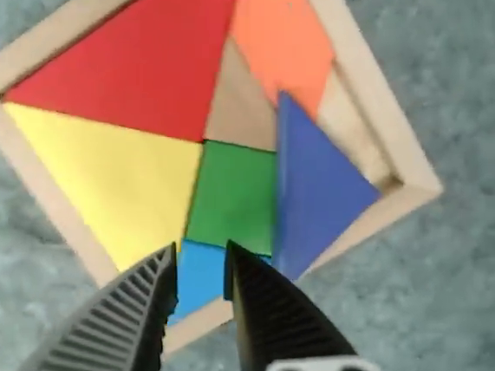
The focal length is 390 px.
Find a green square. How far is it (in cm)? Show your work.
Pixel: (233, 205)
Endpoints: (196, 189), (275, 204)
Apparent size = sqrt((275 - 196)^2 + (204 - 189)^2) = 80 px
Physical size: about 2.6 cm
Distance from the camera = focal length * physical size / apparent size = 390 * 2.6 / 80 = 12.7 cm
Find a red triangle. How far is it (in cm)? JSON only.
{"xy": [142, 71], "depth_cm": 11.5}
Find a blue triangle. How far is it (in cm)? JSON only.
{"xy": [323, 192], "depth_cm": 12.5}
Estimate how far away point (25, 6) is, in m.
0.118
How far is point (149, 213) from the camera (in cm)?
12.8
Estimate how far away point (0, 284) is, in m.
0.140
